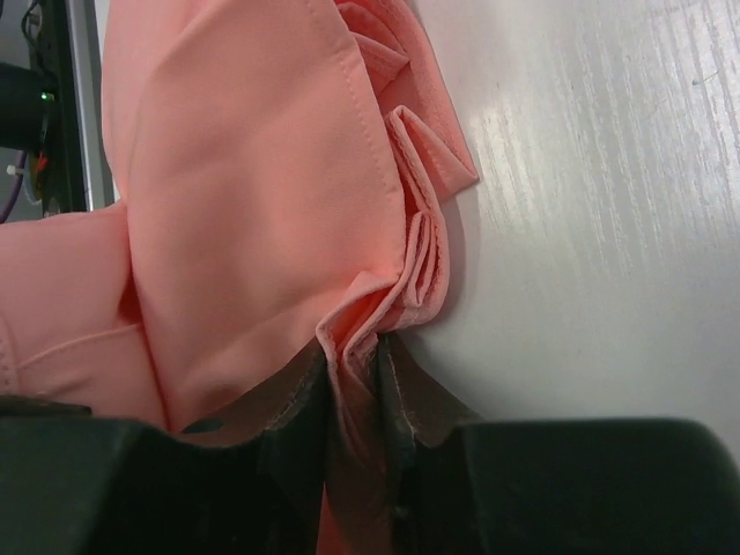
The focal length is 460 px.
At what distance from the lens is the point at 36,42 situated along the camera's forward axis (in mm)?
356

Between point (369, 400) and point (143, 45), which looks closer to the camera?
point (369, 400)

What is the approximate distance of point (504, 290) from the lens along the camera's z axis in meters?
0.122

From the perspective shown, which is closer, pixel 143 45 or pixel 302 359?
pixel 302 359

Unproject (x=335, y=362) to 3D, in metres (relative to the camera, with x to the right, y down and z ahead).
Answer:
(-0.010, 0.022, 0.123)

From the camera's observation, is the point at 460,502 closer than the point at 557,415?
Yes

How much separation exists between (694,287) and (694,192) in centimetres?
2.0

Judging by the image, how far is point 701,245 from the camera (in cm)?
9.3

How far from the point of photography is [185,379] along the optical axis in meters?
0.170

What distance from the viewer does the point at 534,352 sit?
0.117m

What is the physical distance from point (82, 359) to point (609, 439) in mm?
171

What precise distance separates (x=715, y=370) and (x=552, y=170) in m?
0.056

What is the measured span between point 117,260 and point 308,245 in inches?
3.28

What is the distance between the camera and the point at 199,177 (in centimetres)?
15.9

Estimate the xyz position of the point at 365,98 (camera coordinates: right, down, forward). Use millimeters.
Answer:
(-2, -51, 128)

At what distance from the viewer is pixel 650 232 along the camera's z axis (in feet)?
0.325

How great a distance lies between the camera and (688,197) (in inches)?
3.71

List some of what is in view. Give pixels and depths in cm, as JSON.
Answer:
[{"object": "pink skirt", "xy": [254, 195], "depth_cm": 15.4}]
